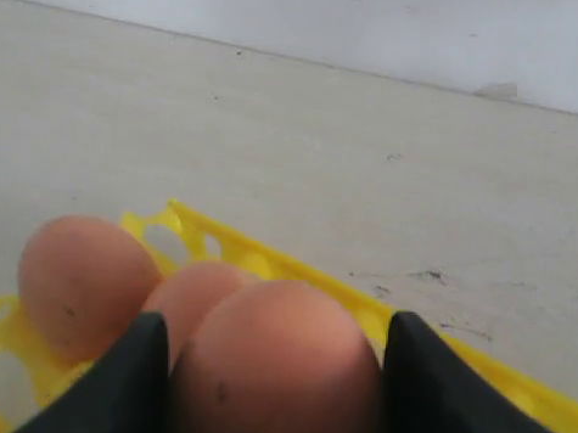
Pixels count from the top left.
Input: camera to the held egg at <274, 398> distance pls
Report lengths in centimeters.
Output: About 9.4 centimetres.
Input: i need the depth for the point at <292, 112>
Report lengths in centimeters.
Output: About 33.0 centimetres.
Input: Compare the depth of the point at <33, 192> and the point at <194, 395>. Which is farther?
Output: The point at <33, 192>.
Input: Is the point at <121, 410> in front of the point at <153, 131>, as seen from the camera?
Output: Yes.
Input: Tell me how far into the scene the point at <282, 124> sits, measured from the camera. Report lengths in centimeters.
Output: About 32.4 centimetres.
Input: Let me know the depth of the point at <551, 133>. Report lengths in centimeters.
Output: About 28.8 centimetres.
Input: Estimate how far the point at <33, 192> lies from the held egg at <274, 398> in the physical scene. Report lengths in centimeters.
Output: About 26.0 centimetres.
